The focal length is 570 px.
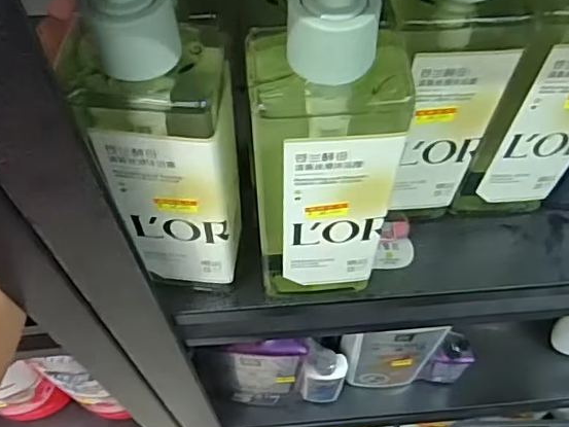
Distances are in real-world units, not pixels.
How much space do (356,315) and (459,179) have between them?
11.5cm

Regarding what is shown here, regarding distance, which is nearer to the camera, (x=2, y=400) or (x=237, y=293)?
(x=237, y=293)

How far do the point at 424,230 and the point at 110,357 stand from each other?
9.48 inches

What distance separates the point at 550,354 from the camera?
2.305ft

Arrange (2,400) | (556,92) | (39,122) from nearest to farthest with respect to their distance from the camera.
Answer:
(39,122) → (556,92) → (2,400)

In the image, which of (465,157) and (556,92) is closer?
(556,92)

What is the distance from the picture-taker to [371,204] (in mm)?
288

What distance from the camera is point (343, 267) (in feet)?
1.12

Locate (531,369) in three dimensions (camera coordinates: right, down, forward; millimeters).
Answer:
(318, 202, 710)

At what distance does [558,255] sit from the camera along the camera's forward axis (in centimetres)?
38.6

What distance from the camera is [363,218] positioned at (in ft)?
0.98

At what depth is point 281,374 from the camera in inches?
21.89

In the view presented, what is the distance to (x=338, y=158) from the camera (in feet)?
0.85

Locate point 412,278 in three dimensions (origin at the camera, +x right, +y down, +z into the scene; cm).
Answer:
(8.7, 4.5, 38.4)

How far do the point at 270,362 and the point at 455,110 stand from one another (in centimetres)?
32.3

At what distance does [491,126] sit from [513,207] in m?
0.10

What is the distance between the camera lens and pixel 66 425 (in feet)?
2.21

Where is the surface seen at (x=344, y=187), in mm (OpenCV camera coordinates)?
(29, -11, 275)

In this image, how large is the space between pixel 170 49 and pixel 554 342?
0.64 m

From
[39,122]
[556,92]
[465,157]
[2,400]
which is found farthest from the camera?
[2,400]

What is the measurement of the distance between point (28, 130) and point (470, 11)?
0.20 m

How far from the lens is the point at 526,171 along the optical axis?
36.8 cm

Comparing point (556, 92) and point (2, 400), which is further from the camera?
point (2, 400)
